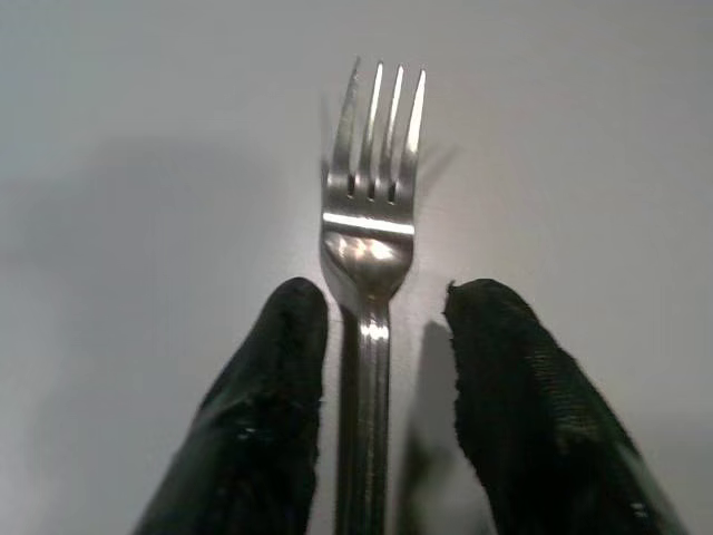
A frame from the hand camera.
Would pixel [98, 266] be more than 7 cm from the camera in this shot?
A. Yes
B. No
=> A
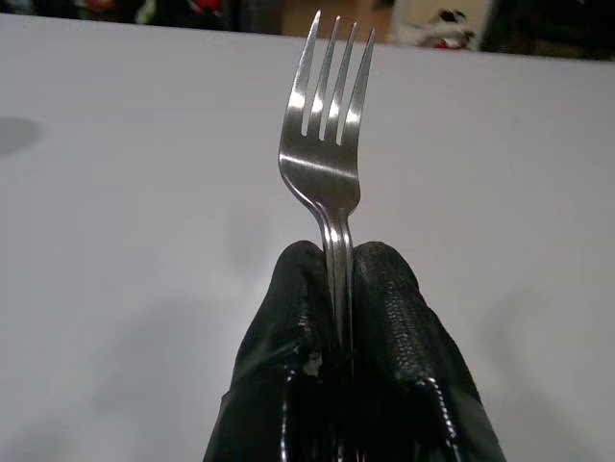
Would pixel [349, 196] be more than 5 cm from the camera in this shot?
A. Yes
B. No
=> A
